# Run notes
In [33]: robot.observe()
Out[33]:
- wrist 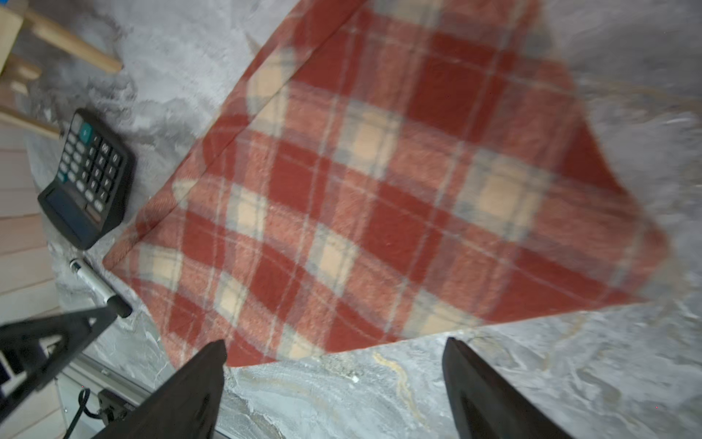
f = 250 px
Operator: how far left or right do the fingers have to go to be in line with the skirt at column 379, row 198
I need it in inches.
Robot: 1.2 inches to the right
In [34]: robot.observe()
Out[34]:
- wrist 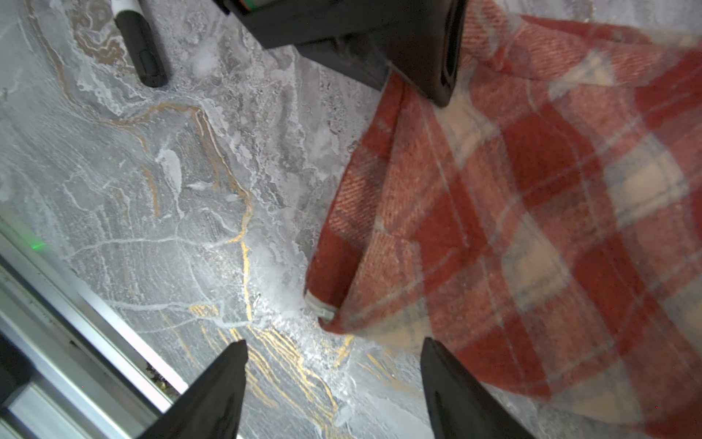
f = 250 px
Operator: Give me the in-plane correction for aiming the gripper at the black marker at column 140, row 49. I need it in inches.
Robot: 4.7 inches to the left / 4.2 inches up
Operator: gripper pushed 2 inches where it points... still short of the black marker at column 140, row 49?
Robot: yes
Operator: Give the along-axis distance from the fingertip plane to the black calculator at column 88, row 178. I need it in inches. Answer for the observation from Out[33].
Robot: 9.1 inches
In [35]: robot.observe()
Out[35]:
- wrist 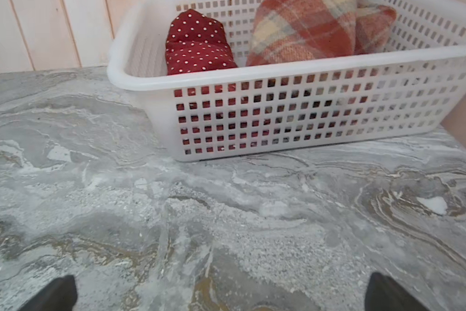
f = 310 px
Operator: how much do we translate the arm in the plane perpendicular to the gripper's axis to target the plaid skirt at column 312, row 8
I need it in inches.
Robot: 3.2 inches to the right / 1.7 inches up
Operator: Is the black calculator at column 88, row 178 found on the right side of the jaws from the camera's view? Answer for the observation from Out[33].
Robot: no
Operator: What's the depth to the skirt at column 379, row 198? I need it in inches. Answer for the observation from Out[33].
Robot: 7.6 inches
